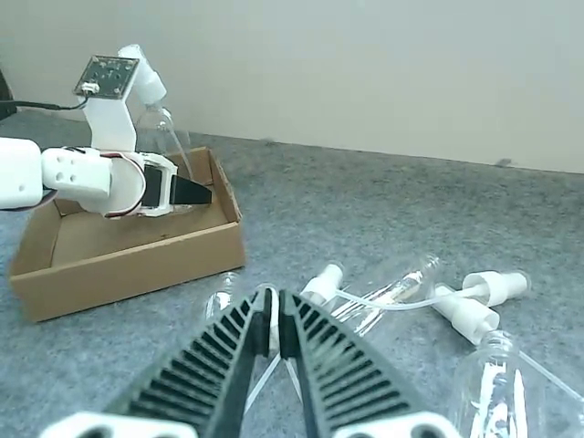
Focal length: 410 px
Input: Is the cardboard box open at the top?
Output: Yes, it's open.
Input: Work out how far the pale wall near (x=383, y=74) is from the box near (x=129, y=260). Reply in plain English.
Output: approx 305 millimetres
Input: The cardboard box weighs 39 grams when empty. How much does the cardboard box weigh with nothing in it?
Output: The empty cardboard box weighs 39 grams.
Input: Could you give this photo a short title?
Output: Robot arm sorting clear bottles
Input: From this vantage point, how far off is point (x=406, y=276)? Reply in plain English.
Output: 303 millimetres from the camera.
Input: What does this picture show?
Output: A white robot arm holds a clear item over an open cardboard box, while clear bottles with white tops and thin tubes lie on a grey speckled surface in front of dark gripper fingers.
